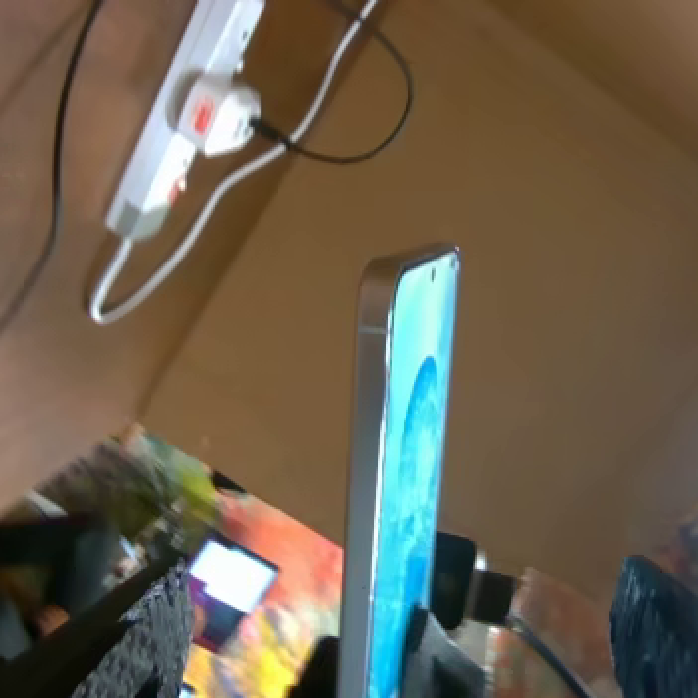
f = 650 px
How far do you have to raise or lower the gripper, in its own frame, to point straight at the socket?
Options: up 8.1 cm | down 8.1 cm
=> up 8.1 cm
Along the gripper's forward direction, how far do the fingertips have left to the socket?
Options: 20.1 cm | 40.8 cm
=> 40.8 cm
Question for the scene: gripper goes 70 cm ahead in its facing direction — is the white plug at pixel <221, 102> still beyond it?
Options: No | Yes
=> No
how far left or right do the fingers have to go to be in line with the socket
Options: left 12.6 cm | right 12.6 cm
=> left 12.6 cm
